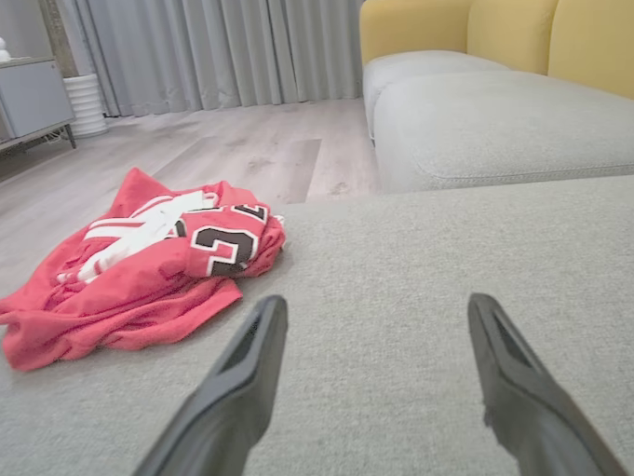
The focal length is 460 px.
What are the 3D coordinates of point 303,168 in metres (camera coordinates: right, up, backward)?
(-0.049, 0.298, -2.006)

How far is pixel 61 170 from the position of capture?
2.460 meters

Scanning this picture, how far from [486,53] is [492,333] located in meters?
2.494

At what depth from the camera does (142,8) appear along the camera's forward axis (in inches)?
143.71

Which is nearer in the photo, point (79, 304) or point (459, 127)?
point (79, 304)

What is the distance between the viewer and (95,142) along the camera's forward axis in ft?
10.142

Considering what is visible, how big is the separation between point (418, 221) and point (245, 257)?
156 mm

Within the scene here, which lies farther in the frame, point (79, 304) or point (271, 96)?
point (271, 96)

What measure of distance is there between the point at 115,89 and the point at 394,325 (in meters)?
4.149

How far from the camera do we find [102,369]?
271 millimetres

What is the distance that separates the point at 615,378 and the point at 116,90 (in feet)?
13.909

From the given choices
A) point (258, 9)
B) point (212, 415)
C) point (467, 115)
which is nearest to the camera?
point (212, 415)

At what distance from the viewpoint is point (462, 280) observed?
0.941 ft

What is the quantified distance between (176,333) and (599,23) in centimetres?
140.6

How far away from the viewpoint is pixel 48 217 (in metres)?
1.798

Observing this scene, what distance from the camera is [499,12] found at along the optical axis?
2027mm

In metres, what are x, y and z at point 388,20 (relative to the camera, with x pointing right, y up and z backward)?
(0.425, 1.273, -2.717)

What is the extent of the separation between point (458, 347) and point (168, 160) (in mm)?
2338

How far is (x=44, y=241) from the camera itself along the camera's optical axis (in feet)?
5.157

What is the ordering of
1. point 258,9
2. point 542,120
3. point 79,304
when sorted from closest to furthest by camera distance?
point 79,304 → point 542,120 → point 258,9

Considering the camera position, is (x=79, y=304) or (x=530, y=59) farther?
(x=530, y=59)

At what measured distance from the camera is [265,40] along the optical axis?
367.0 cm

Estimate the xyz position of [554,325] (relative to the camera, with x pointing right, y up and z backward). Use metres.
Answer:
(0.131, -0.048, -0.234)
